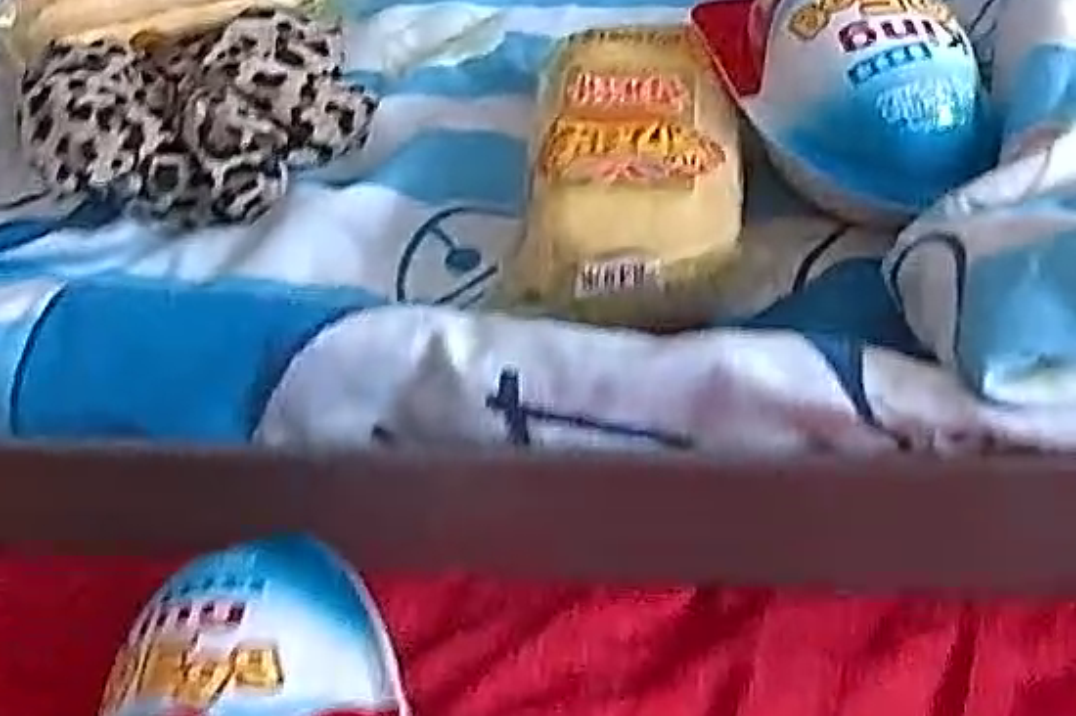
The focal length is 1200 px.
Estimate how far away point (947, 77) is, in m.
0.203
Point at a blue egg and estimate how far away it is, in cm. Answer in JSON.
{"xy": [869, 75], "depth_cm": 20.3}
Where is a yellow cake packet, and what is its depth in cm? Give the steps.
Position in the image: (634, 165)
Edge pixels: (533, 153), (746, 194)
Span in pixels = √((746 − 533)² + (194 − 153)²) = 217 px
True span ≈ 4.0 cm
Depth = focal length × true span / span in pixels = 1200 × 4.0 / 217 = 22.1 cm
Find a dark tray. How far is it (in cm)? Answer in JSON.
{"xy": [462, 509], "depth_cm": 18.5}
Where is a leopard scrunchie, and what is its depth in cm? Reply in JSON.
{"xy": [190, 110], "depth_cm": 22.4}
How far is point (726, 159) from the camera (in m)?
0.216
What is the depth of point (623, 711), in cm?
18.3
